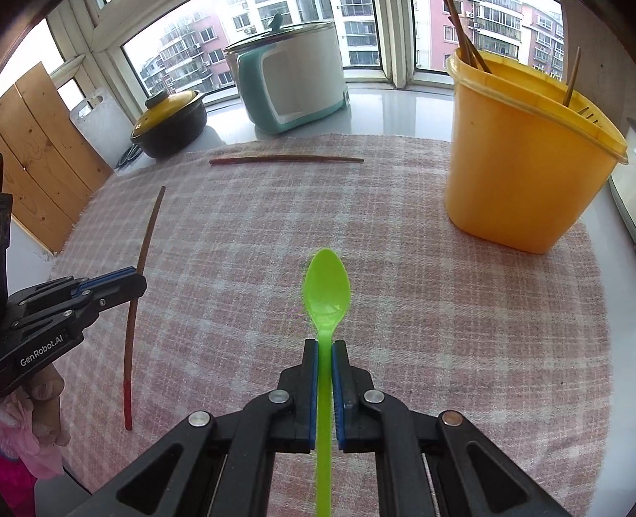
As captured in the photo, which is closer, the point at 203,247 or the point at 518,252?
the point at 518,252

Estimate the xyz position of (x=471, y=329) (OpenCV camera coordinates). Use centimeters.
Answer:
(11.2, 4.9, 15.6)

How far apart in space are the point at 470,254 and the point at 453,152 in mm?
85

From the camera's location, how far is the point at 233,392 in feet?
0.538

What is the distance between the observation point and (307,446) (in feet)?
0.196

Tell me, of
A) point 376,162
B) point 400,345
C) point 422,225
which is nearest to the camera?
point 400,345

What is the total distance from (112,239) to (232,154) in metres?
0.233

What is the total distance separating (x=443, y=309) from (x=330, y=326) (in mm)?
97

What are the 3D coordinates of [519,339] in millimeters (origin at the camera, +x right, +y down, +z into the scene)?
(153, 58, 142)

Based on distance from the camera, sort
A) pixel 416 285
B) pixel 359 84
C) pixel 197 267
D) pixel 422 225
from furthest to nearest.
pixel 359 84, pixel 197 267, pixel 422 225, pixel 416 285

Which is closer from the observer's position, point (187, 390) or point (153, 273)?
point (187, 390)

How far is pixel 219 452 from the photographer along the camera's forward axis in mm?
57

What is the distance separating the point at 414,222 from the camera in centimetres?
21.5

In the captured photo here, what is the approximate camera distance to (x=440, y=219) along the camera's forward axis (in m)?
0.212

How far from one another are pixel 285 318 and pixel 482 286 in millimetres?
158

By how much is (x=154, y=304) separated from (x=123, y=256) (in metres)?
0.125

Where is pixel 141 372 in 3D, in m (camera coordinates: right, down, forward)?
(-0.171, 0.105, 0.184)

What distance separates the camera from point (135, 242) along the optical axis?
11.19 inches

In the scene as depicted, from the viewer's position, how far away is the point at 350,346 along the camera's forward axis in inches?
6.65

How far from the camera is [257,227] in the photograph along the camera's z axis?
24.5 centimetres

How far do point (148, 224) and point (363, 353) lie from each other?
0.318 m

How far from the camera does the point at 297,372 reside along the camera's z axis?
0.090m

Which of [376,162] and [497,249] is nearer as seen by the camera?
[497,249]
